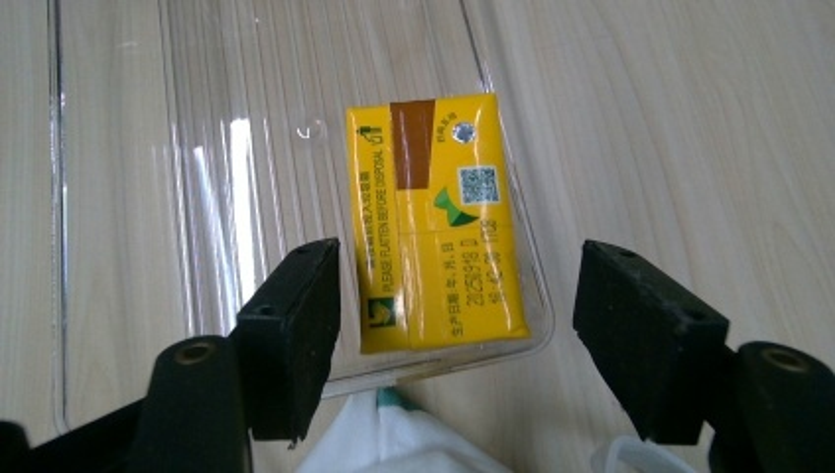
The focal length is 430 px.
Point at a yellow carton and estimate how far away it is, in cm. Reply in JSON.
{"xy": [430, 192], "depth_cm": 10.4}
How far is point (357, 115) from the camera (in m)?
0.109
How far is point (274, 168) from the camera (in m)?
0.229
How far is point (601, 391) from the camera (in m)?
0.206
